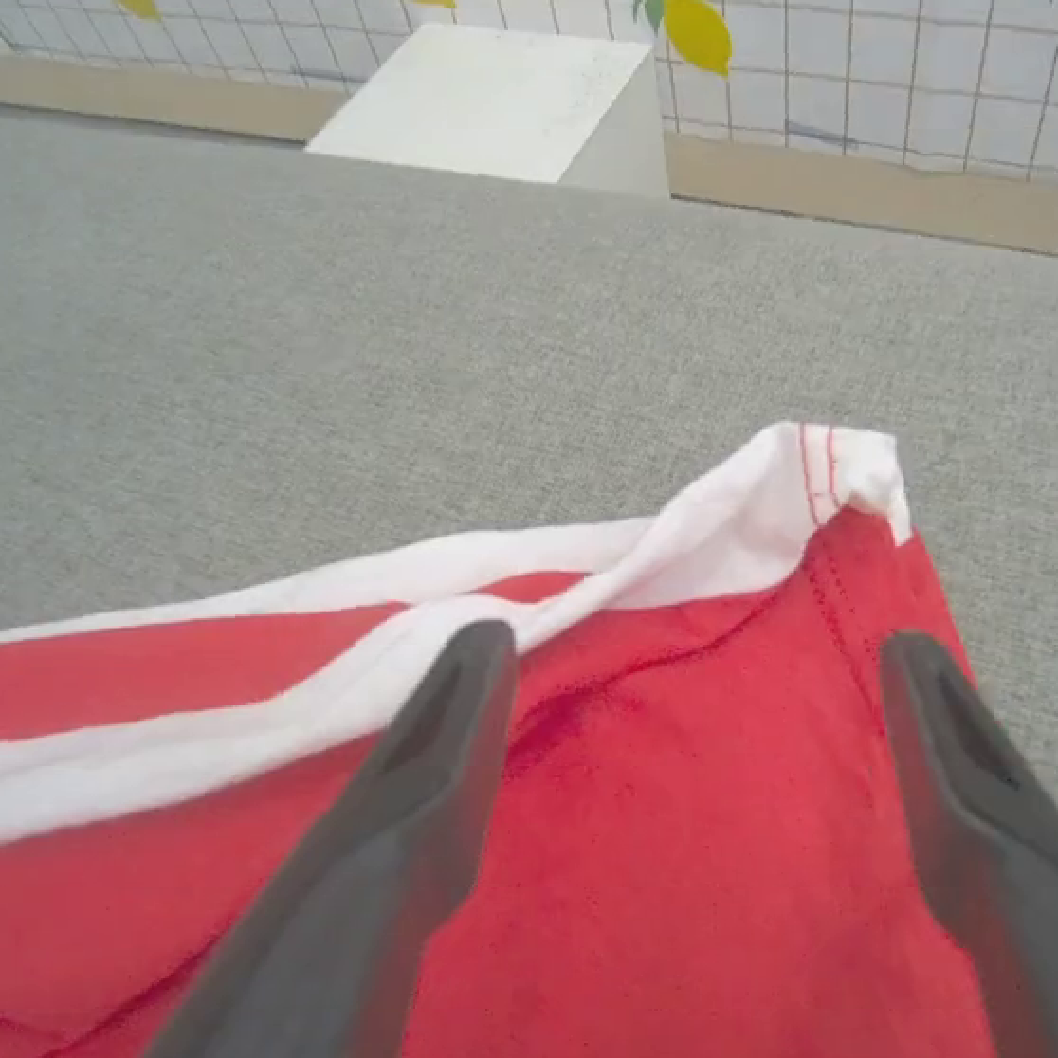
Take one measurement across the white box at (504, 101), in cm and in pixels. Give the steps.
Real span ≈ 24.5 cm
Endpoints: (366, 83), (661, 123)
Apparent span = √((661 - 366)² + (123 - 83)²) = 298 px
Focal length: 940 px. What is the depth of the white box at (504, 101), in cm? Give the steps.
Distance = focal length × real span / apparent span = 940 × 24.5 / 298 = 77.3 cm
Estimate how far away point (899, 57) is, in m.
0.68
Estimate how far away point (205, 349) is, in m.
0.26
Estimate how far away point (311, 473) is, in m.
0.23
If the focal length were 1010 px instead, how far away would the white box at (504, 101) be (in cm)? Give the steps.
Distance = focal length × real span / apparent span = 1010 × 24.5 / 298 = 83.0 cm
